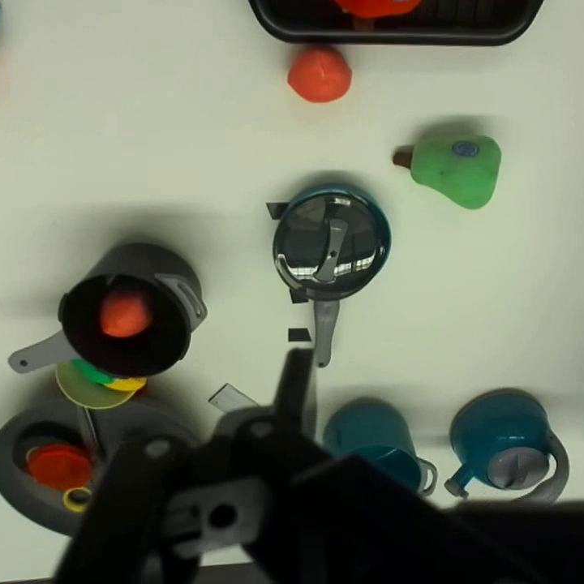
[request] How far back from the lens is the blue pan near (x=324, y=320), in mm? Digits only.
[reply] 633
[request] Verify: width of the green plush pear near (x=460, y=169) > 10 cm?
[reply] nope
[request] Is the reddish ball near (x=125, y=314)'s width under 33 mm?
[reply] nope
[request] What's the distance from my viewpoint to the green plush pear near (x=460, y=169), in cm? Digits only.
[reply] 53.4
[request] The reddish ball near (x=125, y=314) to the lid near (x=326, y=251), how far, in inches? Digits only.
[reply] 8.1
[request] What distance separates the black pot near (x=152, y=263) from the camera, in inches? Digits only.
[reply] 21.6
